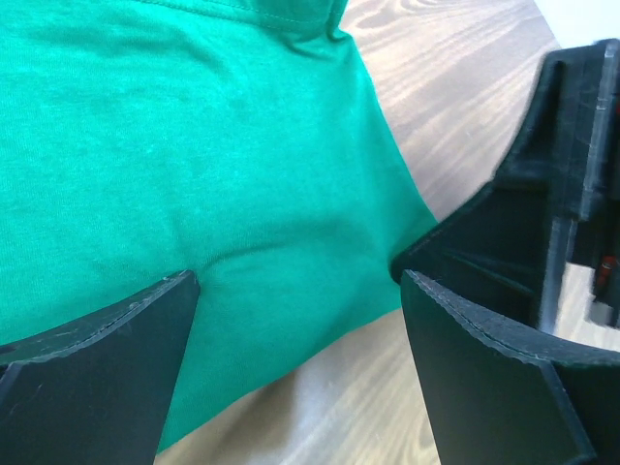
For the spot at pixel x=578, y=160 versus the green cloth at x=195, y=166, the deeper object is the green cloth at x=195, y=166.
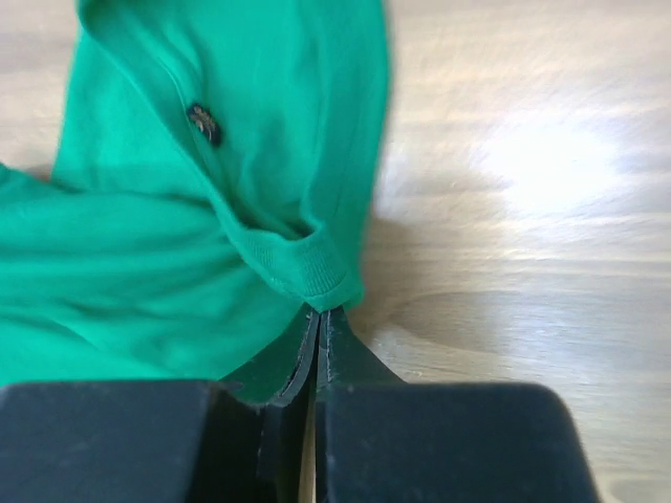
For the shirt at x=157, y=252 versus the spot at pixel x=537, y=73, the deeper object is the shirt at x=157, y=252.
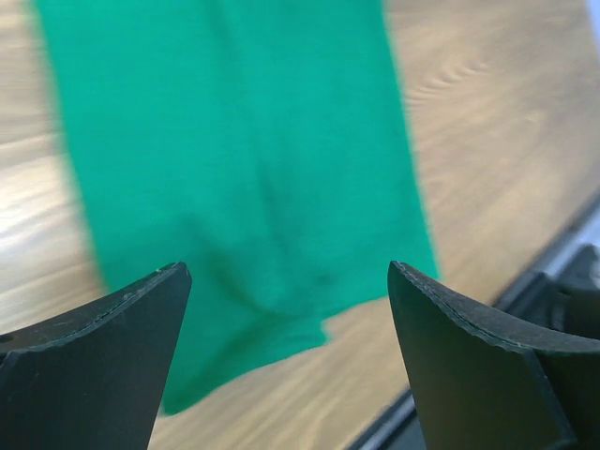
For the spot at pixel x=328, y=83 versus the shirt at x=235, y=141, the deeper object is the spot at pixel x=328, y=83.
